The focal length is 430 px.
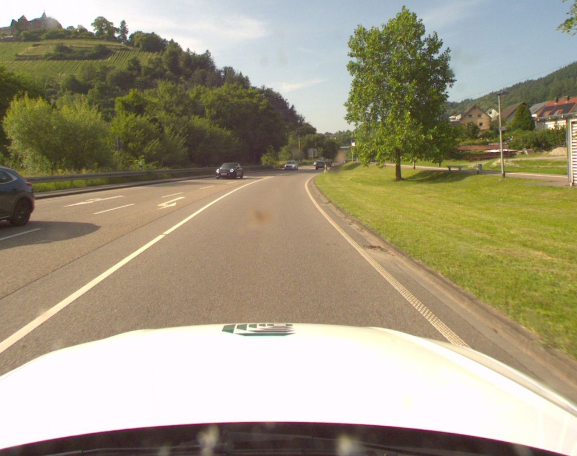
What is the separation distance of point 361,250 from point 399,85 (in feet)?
74.7

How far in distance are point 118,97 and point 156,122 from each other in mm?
4873

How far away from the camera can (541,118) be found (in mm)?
18761

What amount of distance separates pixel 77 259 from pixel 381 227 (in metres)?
5.88

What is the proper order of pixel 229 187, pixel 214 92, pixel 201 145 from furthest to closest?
1. pixel 214 92
2. pixel 201 145
3. pixel 229 187

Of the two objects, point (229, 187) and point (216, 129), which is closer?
point (229, 187)

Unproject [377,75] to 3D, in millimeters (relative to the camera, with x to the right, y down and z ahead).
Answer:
(5947, -10212, 28783)

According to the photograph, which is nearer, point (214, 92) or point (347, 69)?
point (347, 69)

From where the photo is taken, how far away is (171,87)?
187 feet

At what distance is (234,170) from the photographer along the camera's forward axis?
122 ft

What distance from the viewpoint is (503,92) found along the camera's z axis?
2354 centimetres

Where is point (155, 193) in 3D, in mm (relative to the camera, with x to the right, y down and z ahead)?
(-6581, -1682, 20649)

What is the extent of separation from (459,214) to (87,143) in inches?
1117

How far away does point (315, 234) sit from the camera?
910 centimetres

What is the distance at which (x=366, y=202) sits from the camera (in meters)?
14.6

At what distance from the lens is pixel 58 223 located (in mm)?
10412

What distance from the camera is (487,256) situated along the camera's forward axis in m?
6.73

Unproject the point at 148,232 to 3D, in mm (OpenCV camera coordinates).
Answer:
(-3083, 89, 9279)

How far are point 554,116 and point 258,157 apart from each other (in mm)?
55219

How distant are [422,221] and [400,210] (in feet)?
7.54

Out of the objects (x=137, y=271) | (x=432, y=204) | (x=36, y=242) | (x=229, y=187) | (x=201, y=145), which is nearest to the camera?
(x=137, y=271)

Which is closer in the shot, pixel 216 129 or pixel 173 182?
pixel 173 182

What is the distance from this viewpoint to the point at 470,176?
90.3 ft
